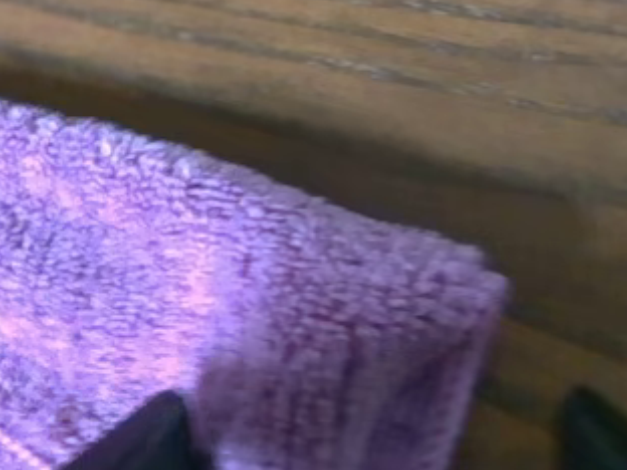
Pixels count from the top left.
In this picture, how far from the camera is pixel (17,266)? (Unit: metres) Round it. 0.12 m
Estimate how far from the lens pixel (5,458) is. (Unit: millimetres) 119 mm
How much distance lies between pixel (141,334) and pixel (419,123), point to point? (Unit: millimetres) 62 mm
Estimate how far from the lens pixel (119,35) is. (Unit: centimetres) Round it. 14 cm
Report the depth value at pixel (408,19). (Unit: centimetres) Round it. 13 cm
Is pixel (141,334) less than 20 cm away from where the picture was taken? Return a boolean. true
